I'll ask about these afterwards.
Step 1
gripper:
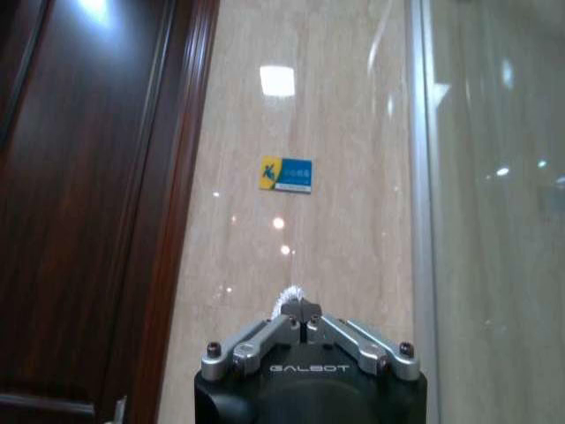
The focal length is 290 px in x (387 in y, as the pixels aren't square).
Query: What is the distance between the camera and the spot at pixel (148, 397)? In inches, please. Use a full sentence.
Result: The spot at pixel (148, 397) sits 21.8 inches from the camera.
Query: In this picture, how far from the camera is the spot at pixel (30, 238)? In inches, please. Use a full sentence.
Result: The estimated depth of the spot at pixel (30, 238) from the camera is 29.9 inches.
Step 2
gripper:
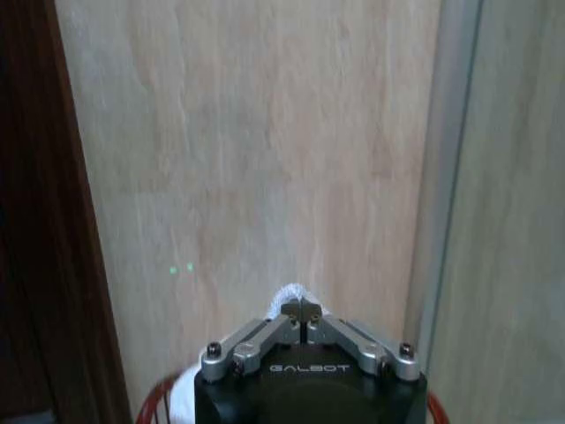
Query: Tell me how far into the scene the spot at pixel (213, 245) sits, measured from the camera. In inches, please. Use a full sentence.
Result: By my estimate, the spot at pixel (213, 245) is 17.2 inches from the camera.
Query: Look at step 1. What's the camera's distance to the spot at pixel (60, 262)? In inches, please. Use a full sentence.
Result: From where the picture was taken, the spot at pixel (60, 262) is about 29.2 inches away.
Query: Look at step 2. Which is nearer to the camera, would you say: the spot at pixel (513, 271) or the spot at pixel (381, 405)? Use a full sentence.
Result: Of the two, the spot at pixel (513, 271) and the spot at pixel (381, 405), the one nearest the camera is the spot at pixel (381, 405).
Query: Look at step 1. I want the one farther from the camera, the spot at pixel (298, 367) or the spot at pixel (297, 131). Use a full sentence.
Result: Between the spot at pixel (297, 131) and the spot at pixel (298, 367), the one that lies farther from the camera is the spot at pixel (297, 131).
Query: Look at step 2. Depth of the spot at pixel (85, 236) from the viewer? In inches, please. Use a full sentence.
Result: From where the picture was taken, the spot at pixel (85, 236) is about 15.2 inches away.
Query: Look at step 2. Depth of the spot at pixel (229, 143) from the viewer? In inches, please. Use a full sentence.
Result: The picture puts the spot at pixel (229, 143) at a depth of 15.8 inches.
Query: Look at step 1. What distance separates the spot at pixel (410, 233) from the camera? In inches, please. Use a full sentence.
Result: The z-distance from the camera to the spot at pixel (410, 233) is 24.9 inches.
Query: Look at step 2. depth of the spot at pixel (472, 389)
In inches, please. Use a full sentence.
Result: The camera sees the spot at pixel (472, 389) at a depth of 22.8 inches.
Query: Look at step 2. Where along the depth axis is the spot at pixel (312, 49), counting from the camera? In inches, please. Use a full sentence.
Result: Seen from the camera, the spot at pixel (312, 49) lies at a depth of 15.3 inches.
